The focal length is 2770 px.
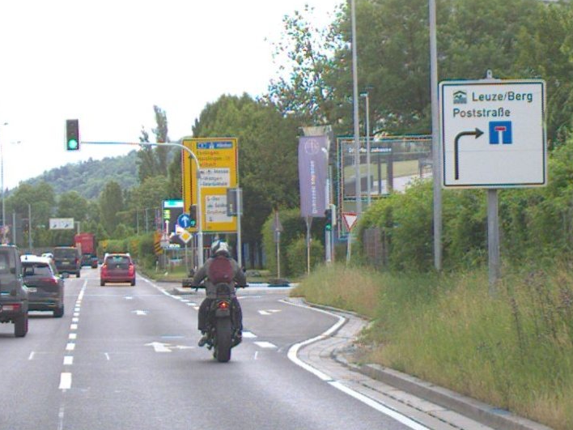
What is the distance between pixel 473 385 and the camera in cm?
2832

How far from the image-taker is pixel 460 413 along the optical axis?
2625 cm

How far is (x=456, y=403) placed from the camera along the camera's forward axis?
27.7 metres

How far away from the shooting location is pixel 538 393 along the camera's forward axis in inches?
943

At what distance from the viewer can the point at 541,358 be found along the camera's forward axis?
2559 centimetres

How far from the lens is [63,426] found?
2466cm
